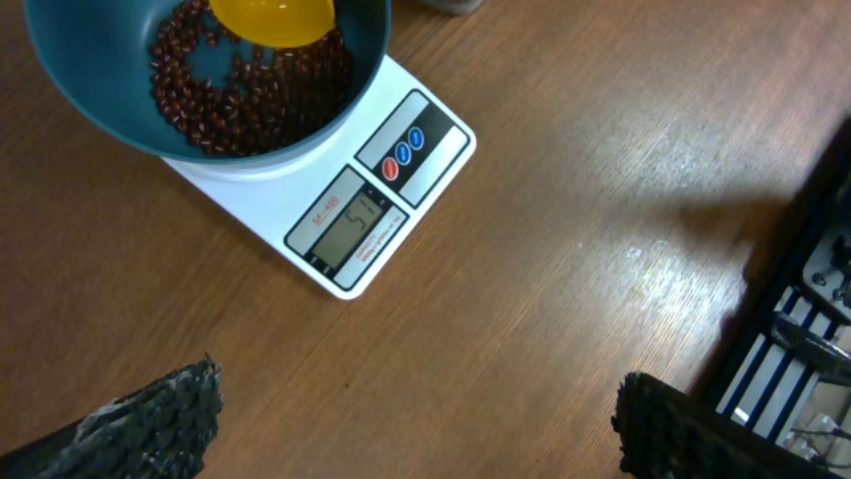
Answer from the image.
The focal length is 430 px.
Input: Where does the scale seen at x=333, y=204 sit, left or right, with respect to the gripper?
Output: It's left for the scale seen at x=333, y=204.
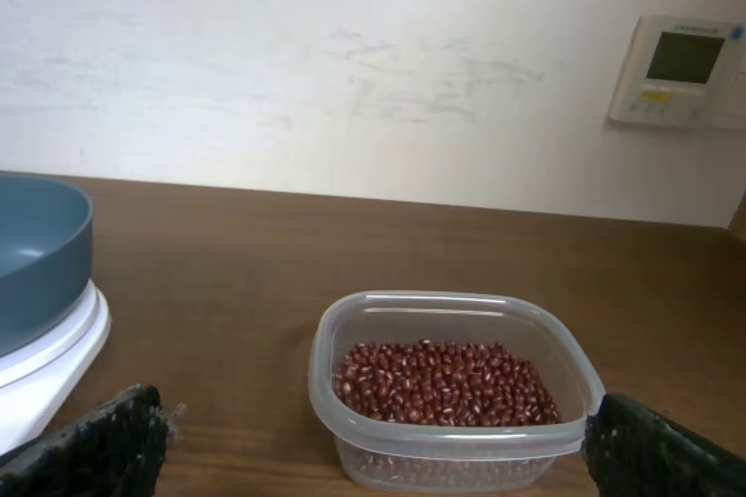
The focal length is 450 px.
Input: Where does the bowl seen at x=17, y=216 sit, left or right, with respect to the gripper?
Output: It's left for the bowl seen at x=17, y=216.
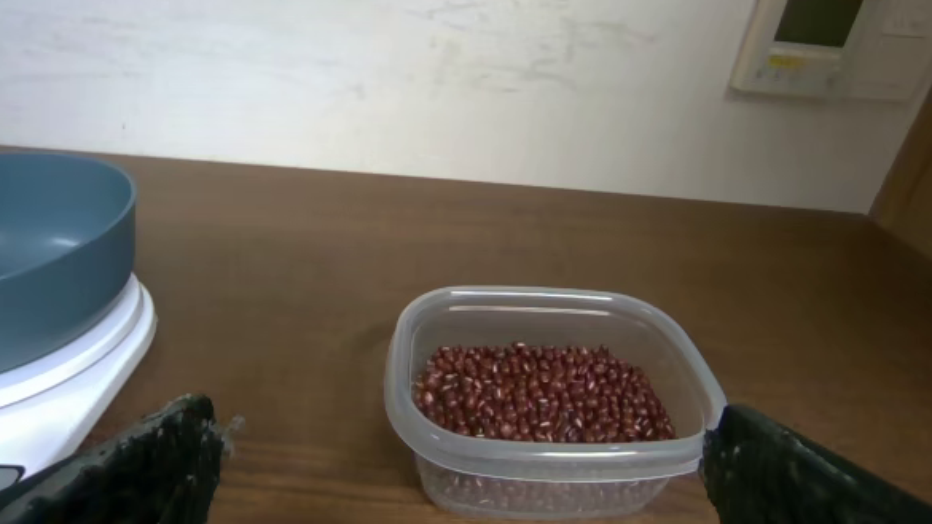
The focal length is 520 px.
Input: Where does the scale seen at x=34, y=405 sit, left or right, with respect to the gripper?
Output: It's left for the scale seen at x=34, y=405.
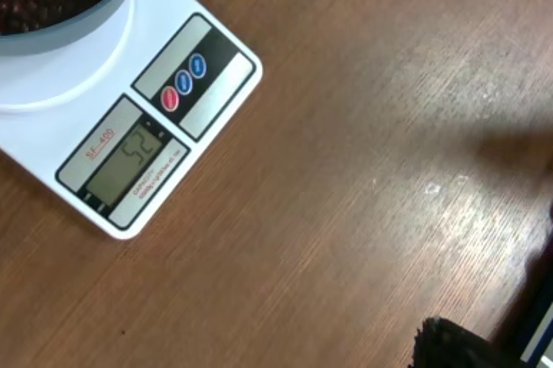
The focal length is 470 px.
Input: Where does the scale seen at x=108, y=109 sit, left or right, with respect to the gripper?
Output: It's left for the scale seen at x=108, y=109.
